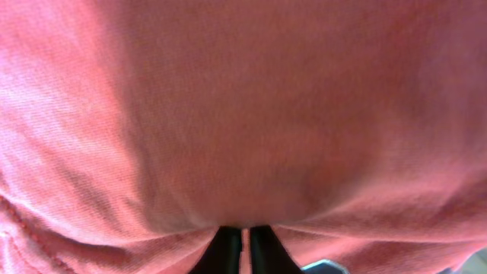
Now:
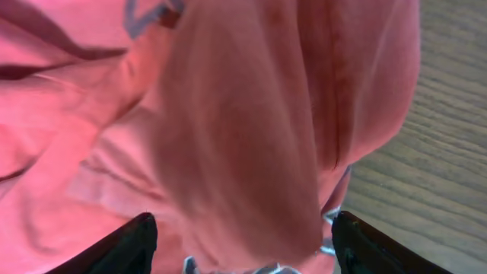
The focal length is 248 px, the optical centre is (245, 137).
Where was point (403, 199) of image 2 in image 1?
out of view
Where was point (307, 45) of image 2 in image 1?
out of view
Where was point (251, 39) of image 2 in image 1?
out of view
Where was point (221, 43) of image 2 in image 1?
out of view
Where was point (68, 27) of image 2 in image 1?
out of view
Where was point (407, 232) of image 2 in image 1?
out of view
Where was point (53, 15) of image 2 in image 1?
out of view
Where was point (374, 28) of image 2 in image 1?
out of view
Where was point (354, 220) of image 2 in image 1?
on the gripper
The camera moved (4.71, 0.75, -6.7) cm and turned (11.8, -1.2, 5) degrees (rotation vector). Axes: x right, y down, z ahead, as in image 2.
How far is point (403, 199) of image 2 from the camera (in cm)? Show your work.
Match in image 1: out of view, so can't triangulate
Depth ≈ 17.9 cm
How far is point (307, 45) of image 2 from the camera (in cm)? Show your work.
Match in image 1: out of view, so can't triangulate
Depth ≈ 13.8 cm
